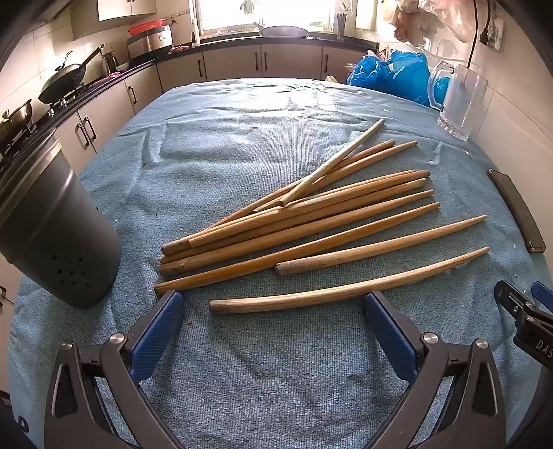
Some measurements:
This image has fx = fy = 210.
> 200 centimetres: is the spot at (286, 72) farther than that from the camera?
Nope
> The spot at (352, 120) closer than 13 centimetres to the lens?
Nope
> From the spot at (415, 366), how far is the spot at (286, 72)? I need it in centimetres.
142.0 centimetres
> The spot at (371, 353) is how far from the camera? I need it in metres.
0.092 metres
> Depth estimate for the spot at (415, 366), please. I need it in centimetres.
5.3 centimetres
